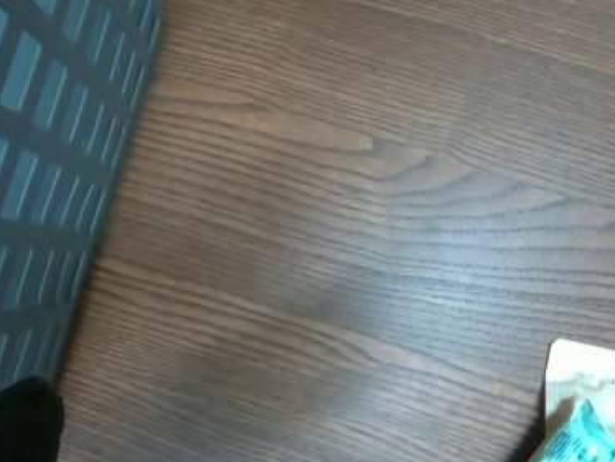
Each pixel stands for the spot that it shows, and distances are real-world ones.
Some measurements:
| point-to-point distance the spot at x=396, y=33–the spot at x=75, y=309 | 0.269 m |
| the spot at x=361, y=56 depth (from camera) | 0.354 m |
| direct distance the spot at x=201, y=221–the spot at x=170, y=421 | 0.124 m |
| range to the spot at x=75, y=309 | 0.327 m |
